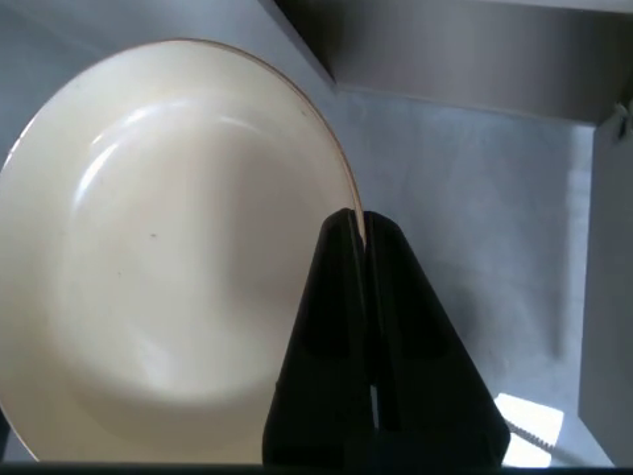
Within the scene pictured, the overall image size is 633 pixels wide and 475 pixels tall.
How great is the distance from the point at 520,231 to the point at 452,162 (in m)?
0.153

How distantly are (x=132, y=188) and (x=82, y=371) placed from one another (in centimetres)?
7.8

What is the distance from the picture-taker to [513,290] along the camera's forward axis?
685 mm

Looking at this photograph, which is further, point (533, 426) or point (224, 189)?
point (533, 426)

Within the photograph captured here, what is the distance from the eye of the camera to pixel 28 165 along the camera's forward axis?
0.582ft

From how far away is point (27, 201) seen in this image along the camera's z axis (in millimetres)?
179

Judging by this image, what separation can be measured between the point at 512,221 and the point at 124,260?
63.0 cm

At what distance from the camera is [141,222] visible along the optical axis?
0.190 m

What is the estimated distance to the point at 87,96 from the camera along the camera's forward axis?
0.177 meters

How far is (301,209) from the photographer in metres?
0.169

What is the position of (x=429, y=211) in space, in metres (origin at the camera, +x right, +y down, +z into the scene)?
(0.192, -0.044, 0.733)

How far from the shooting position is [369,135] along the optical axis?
0.773 m

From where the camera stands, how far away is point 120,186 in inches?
7.53

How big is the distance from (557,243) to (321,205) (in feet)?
2.021

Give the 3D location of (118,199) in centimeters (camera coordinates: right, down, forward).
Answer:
(-8.6, -1.7, 19.1)

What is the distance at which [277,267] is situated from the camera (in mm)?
174

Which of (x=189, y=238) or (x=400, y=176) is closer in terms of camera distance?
(x=189, y=238)

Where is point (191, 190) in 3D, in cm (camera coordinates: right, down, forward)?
(-5.3, -2.0, 18.6)

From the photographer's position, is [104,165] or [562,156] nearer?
[104,165]

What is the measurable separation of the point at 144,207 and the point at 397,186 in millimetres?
611
